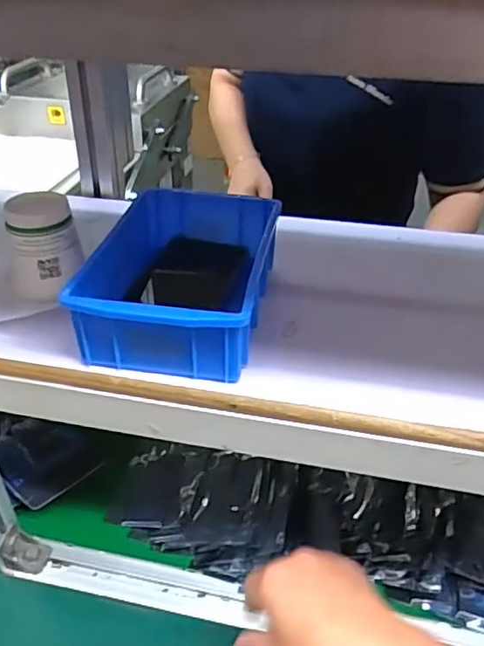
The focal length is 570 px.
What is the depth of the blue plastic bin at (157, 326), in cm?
46.9
